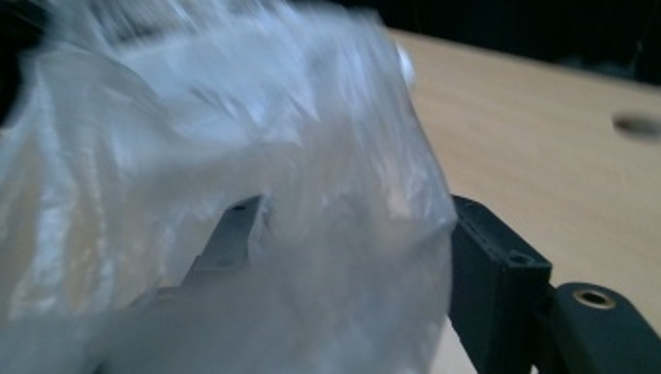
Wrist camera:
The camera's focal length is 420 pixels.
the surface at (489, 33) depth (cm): 162.4
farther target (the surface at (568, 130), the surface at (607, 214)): surface at (568, 130)
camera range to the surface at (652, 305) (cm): 25.2
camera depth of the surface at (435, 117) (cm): 45.2
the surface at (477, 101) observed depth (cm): 47.2
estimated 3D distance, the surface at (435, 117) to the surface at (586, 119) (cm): 14.6
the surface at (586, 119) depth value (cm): 42.8
